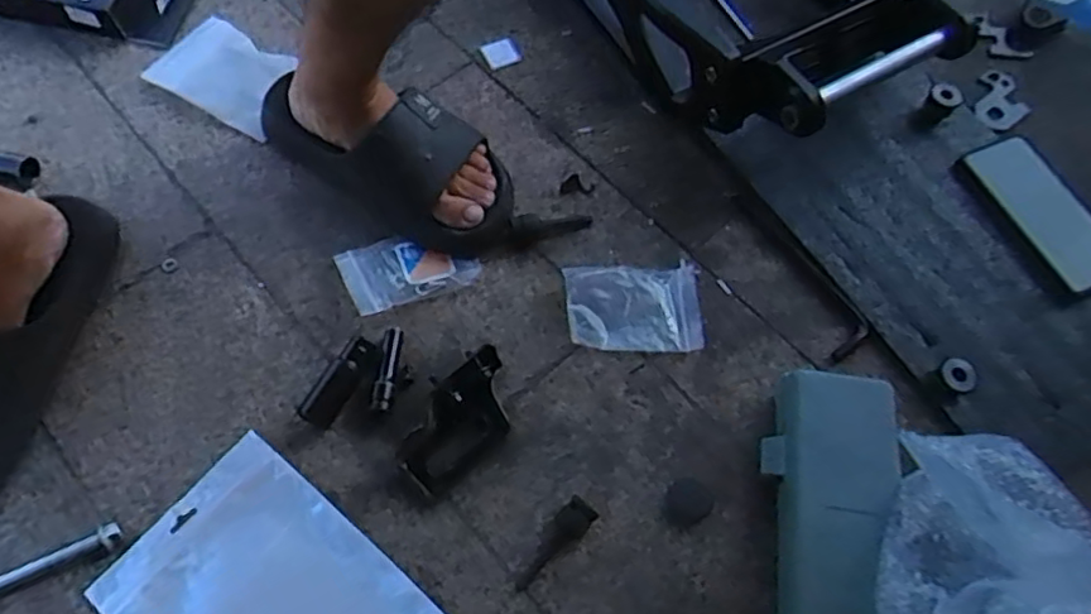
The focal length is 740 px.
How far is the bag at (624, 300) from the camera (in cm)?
65.4
